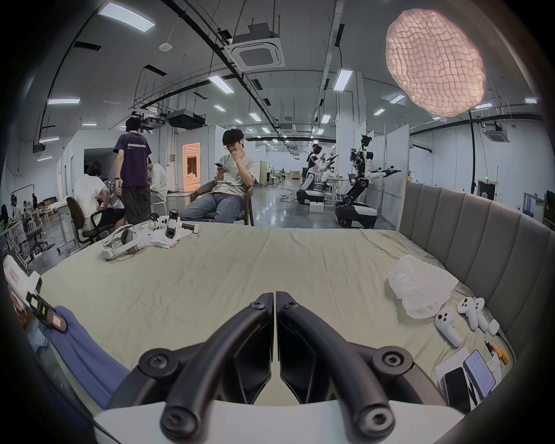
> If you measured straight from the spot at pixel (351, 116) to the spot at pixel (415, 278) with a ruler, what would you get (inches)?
approx. 249.5 inches
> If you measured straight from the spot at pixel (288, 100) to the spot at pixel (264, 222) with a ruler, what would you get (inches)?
approx. 250.2 inches
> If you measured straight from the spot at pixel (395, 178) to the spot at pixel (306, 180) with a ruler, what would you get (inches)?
approx. 88.0 inches
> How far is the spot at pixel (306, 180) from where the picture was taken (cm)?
approx. 412.7 centimetres
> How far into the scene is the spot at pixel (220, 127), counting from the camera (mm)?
approx. 6360 millimetres
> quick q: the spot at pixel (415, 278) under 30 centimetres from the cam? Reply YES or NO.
NO
